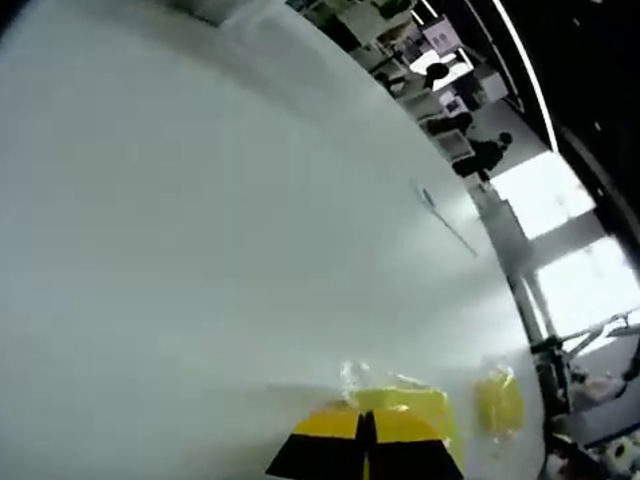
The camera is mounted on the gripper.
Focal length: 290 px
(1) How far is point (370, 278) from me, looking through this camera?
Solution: Maybe 0.231 meters.
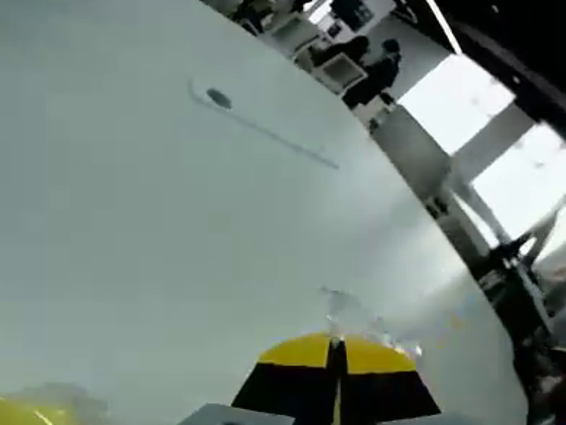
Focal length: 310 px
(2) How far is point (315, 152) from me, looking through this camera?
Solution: Maybe 0.494 meters.
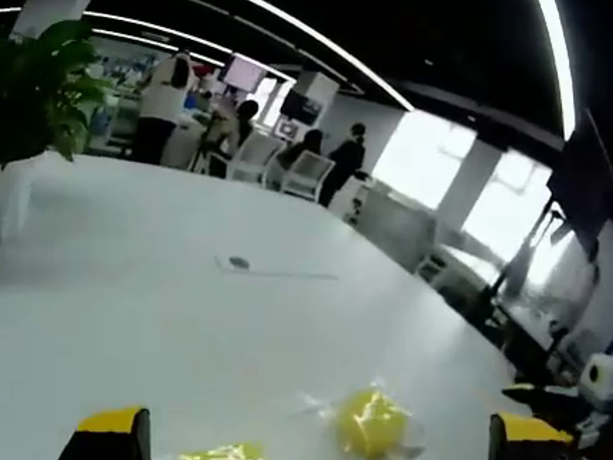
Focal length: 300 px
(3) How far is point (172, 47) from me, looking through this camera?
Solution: Maybe 5.249 meters.
